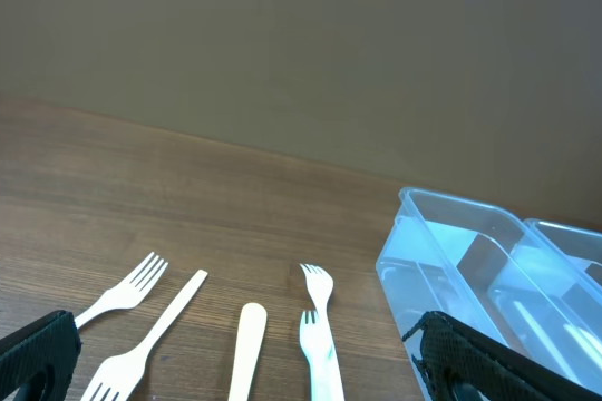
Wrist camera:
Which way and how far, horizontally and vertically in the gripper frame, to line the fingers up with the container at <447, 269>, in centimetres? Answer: Right 15.6 cm, then down 10.2 cm
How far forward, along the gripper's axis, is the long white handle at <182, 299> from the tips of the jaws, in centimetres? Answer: Around 17.3 cm
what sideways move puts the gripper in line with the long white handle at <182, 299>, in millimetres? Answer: Left 60 mm
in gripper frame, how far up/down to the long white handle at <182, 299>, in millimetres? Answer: Down 141 mm
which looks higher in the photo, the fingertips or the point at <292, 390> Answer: The fingertips
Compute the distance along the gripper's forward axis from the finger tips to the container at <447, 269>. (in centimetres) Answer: Around 16.3 cm
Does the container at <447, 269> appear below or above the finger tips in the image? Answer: Above
